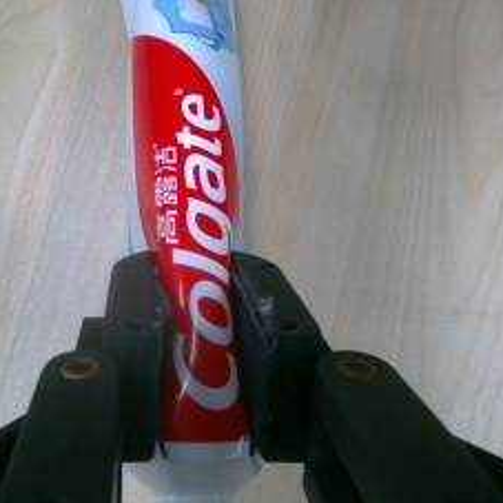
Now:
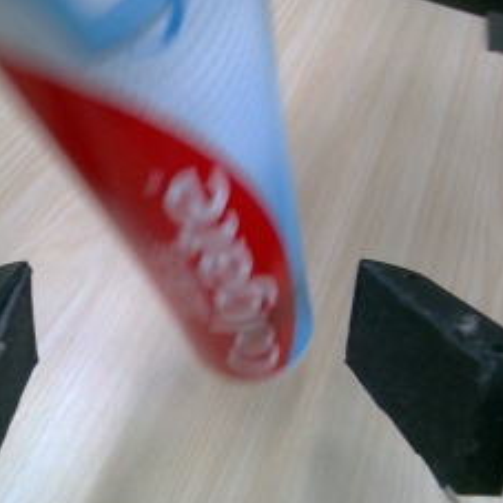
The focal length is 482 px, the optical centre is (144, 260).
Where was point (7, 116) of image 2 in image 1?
out of view
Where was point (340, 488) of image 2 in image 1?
[354, 196]
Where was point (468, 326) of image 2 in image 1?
on the gripper
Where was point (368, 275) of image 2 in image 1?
on the gripper
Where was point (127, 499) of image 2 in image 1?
hidden
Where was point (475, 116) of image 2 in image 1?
out of view
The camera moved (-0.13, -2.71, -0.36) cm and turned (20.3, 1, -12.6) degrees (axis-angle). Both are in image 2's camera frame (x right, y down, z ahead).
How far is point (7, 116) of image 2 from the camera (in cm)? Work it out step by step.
Same point in image 1: out of view, so can't triangulate
Depth by eye ≈ 25.6 cm
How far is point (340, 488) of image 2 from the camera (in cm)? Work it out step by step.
Same point in image 1: (354, 196)
Lens distortion: small
Corrected for the turn = (354, 196) rotated by (-20.3, -1, 12.6) degrees = (341, 416)
Shift in y = 416 - 488 = -72 px
Pixels from centre = 416 - 260 = 156 px
Depth = (focal length × move down - pixels from centre × move ahead) / shift = (482 × (-2.71) - 156 × (-0.36)) / (-72) = (-1306.22 - (-56.16)) / (-72) = -1250.06 / (-72) = 17.4 cm
